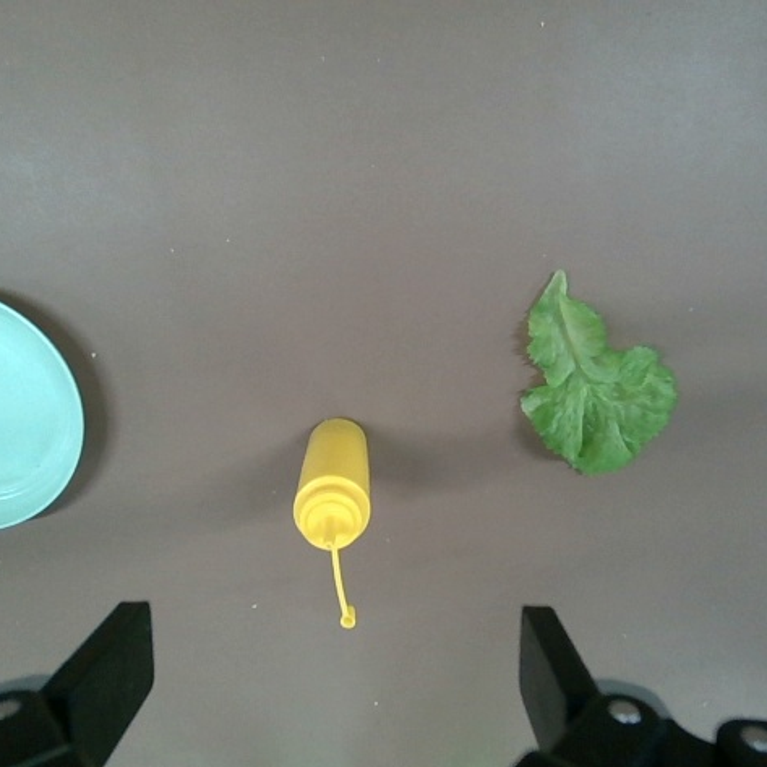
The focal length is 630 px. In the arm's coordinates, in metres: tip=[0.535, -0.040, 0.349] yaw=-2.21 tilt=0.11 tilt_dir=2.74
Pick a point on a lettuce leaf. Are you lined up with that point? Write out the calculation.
Lettuce leaf: at (597, 391)
Going straight down, the gripper lands at: (353, 368)
Offset right in the picture ≈ 0.197 m
Offset up in the picture ≈ -0.019 m
Picture right, in the arm's axes = (cos(yaw), sin(yaw)) = (cos(-2.21), sin(-2.21)) = (-0.597, -0.803)
Picture up, in the arm's axes = (-sin(yaw), cos(yaw)) = (0.803, -0.597)
Move = offset right × picture right + offset up × picture up = 0.197 × (-0.597, -0.803) + (-0.019) × (0.803, -0.597) = (-0.133, -0.147) m
Goal = tip + move = (0.535, -0.040) + (-0.133, -0.147) = (0.402, -0.187) m
Length of the move = √((-0.133)² + (-0.147)²) = 0.198 m
Lined up (within 0.02 m)? 0.198 ≥ 0.02, so no
